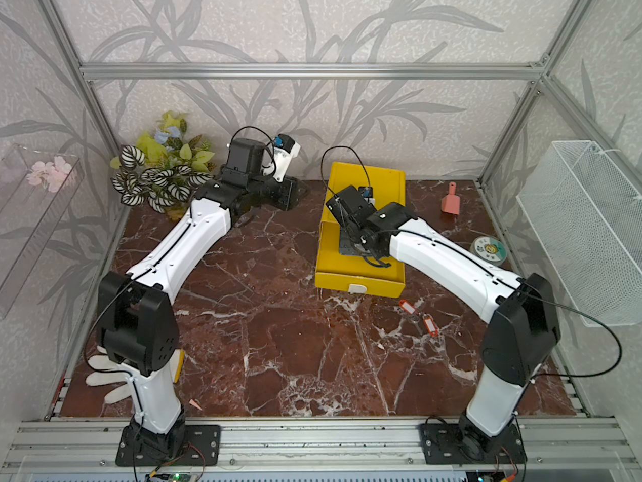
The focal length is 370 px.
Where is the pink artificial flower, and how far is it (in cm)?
(53, 175), 78.2 cm
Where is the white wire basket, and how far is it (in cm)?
(641, 271), 58.9 cm
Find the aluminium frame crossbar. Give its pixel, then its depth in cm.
(90, 73), 95.2 cm
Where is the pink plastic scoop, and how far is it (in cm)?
(450, 203), 115.6 cm
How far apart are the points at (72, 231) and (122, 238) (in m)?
0.15
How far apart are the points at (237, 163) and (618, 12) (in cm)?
84.8
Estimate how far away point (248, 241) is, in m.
1.08
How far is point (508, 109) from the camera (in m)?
1.08
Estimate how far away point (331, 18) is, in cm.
88.5
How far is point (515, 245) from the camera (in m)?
1.12
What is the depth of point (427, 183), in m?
1.23
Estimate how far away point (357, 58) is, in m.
0.96
